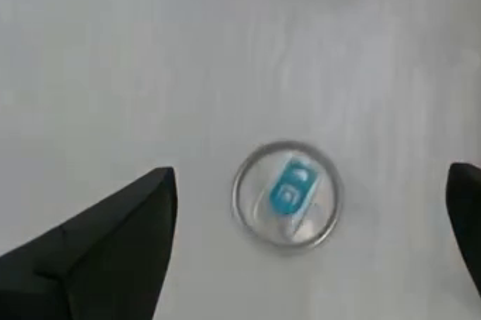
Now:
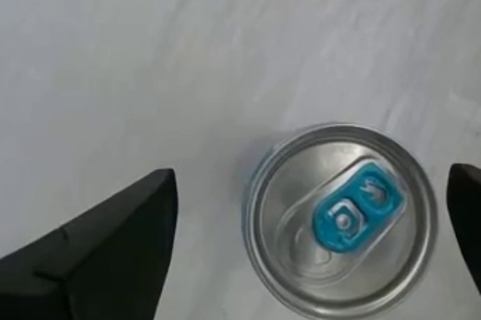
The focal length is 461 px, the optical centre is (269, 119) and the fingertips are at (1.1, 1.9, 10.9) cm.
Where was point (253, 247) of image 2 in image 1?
[240, 225]
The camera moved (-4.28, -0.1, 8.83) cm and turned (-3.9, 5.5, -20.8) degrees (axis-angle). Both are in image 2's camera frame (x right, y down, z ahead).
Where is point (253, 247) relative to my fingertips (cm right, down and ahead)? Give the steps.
In image 1: (240, 225)
Lens distortion: small
With the camera's turn undone = (240, 225) rotated by (3.9, -5.5, 20.8) degrees = (166, 169)
Parallax in x = 166 − 253 = -87 px
Pixels from centre = 166 − 269 = -103 px
Depth = (focal length × move right − pixels from centre × move ahead) ÷ parallax = (461 × (-4.28) − (-103) × 8.83) ÷ (-87) = (-1973.08 − (-909.49)) ÷ (-87) = -1063.59 ÷ (-87) = 12.2 cm
Right of the camera = (x − centre x) × depth ÷ focal length = (253 − 269) × 12.2 ÷ 461 = -0.4 cm
Down from the camera = (y − centre y) × depth ÷ focal length = (247 − 119) × 12.2 ÷ 461 = 3.4 cm
Offset = (right, down, depth) − fingertips = (-0.4, 3.4, 12.2) − (1.1, 1.9, 10.9) = (-1.5, 1.5, 1.3) cm
Between the fingers? no
